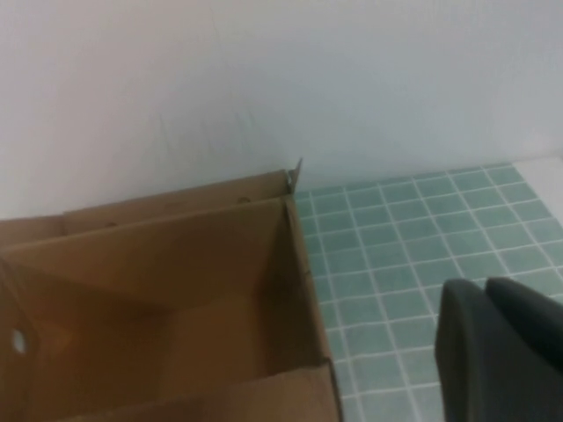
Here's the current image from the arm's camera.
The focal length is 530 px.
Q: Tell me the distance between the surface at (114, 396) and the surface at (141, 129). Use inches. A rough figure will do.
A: about 11 in
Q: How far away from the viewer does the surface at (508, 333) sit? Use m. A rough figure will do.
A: about 0.09 m
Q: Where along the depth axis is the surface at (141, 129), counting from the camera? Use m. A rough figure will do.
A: about 0.59 m
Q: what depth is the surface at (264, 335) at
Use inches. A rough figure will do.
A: about 20 in
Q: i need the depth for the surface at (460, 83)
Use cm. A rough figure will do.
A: about 57 cm
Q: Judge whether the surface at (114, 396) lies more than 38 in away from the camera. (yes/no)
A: no
